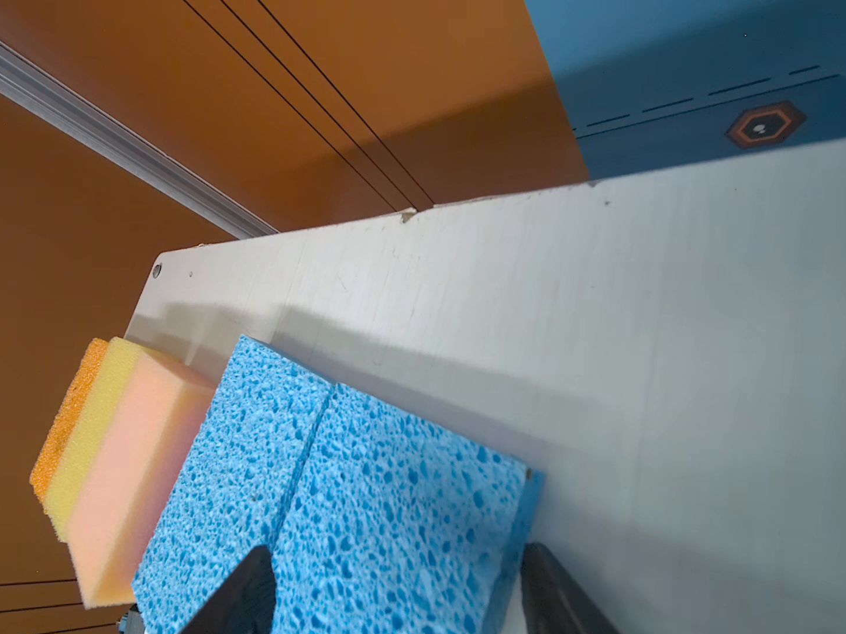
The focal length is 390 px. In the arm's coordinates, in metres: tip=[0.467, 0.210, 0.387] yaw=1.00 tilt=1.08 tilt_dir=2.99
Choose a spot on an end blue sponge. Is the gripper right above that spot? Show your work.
End blue sponge: pixel (414, 475)
Where the gripper would land: (422, 563)
Gap right in the picture ≈ -0.002 m
Gap up in the picture ≈ 0.021 m
Picture right, in the arm's axes = (cos(yaw), sin(yaw)) = (cos(1.00), sin(1.00)) = (0.540, 0.841)
Picture up, in the arm's axes = (-sin(yaw), cos(yaw)) = (-0.841, 0.540)
Move = gap right · picture right + gap up · picture up = -0.002 · (0.540, 0.841) + 0.021 · (-0.841, 0.540) = (-0.019, 0.010) m
Target = tip + move = (0.467, 0.210) + (-0.019, 0.010) = (0.448, 0.220) m
Distance to move = √((-0.019)² + 0.010²) = 0.021 m
Lined up (within 0.02 m)? 0.021 ≥ 0.02, so no
